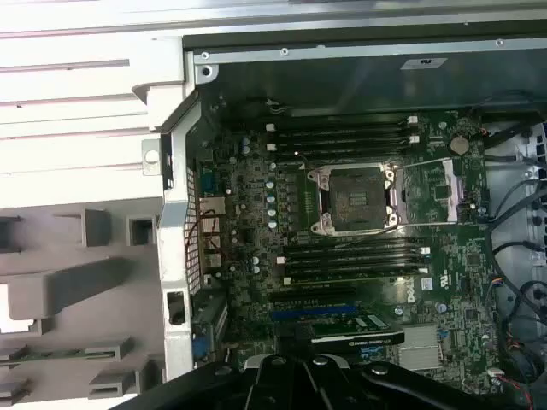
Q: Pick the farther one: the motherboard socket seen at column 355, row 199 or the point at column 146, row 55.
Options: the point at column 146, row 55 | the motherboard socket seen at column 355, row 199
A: the motherboard socket seen at column 355, row 199
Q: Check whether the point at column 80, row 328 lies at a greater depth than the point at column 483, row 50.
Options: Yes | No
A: Yes
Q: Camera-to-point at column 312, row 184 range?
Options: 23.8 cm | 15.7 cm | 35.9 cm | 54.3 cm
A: 35.9 cm
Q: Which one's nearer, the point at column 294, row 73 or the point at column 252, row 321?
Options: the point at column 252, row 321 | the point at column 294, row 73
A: the point at column 294, row 73
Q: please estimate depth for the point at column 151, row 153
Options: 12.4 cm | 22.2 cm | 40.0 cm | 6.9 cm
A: 22.2 cm
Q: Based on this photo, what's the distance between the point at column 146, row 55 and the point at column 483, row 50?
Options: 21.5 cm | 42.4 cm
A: 21.5 cm
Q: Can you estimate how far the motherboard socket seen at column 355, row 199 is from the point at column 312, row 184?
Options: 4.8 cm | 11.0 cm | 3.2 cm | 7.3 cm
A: 4.8 cm
